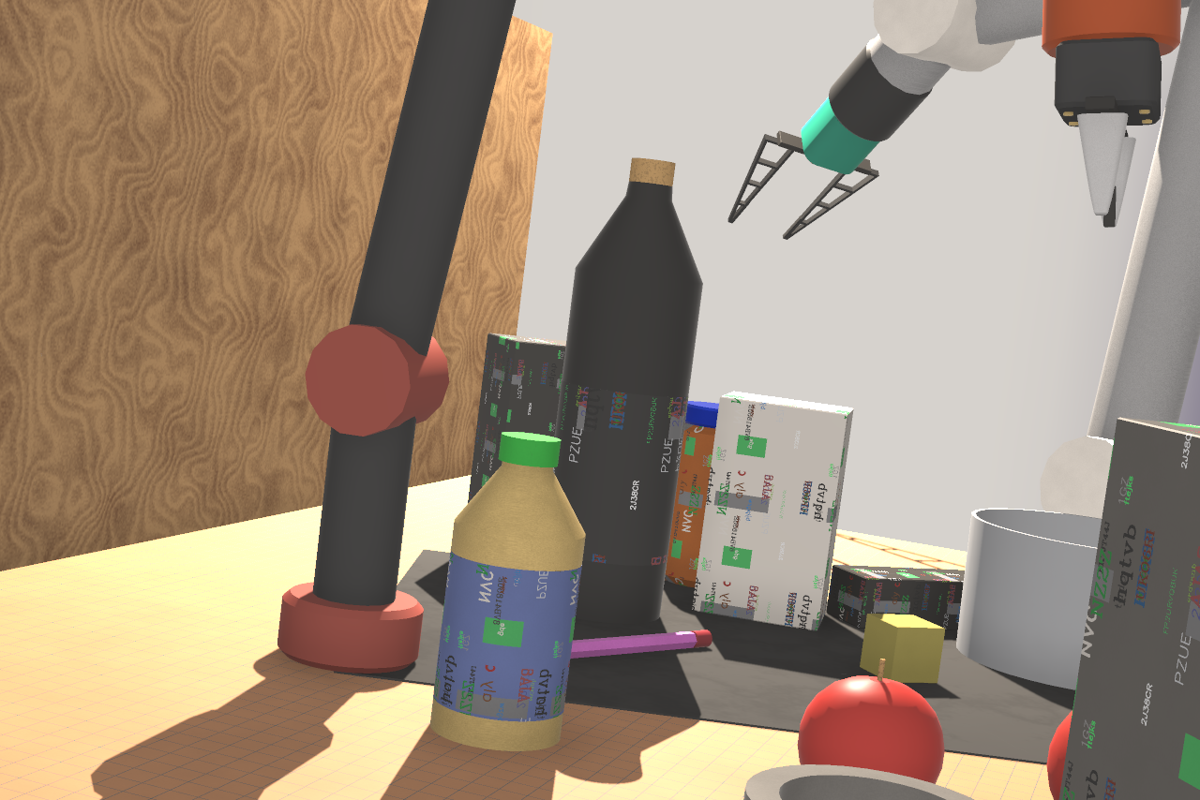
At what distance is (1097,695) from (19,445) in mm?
687

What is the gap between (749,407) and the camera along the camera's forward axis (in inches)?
47.61

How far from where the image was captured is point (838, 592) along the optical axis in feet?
4.15

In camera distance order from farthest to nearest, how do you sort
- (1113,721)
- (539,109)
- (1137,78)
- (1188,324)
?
(539,109) > (1188,324) > (1137,78) > (1113,721)

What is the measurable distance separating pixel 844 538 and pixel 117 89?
0.84 m

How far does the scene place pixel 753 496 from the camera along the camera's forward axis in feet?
3.98

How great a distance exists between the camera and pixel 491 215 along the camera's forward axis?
173.1 centimetres

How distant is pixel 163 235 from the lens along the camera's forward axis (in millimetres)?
1200

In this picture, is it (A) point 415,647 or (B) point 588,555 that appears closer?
(A) point 415,647

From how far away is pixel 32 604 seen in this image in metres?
1.01

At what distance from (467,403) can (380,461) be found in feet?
2.61

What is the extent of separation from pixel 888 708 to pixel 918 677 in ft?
1.01

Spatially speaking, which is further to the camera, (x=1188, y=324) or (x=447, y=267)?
(x=1188, y=324)

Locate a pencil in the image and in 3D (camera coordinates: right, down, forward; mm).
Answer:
(640, 644), at (25, 152, 1072)

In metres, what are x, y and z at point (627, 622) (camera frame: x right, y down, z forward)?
(0.019, 0.150, 1.157)

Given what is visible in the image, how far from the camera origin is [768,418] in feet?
3.96

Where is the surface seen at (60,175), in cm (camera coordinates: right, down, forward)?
(-34.0, -14.2, 108.5)

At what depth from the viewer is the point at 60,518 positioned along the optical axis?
1137 mm
